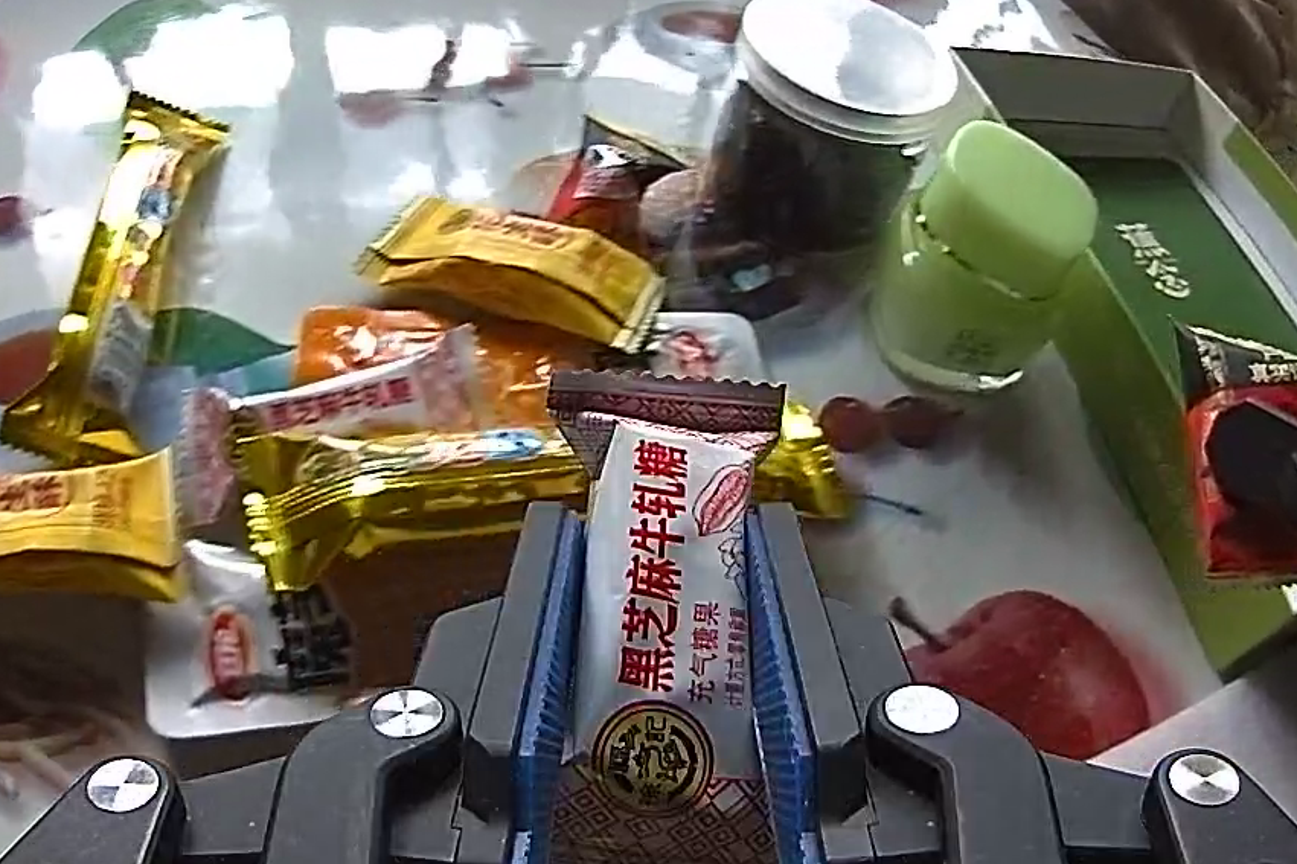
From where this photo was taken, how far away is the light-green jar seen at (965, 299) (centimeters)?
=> That's 24.2 centimeters.
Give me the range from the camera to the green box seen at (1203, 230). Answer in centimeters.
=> Estimated at 35.0 centimeters.
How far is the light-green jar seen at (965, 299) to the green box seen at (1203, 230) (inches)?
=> Roughly 7.4 inches.
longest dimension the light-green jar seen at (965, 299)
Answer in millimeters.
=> close to 76 millimeters
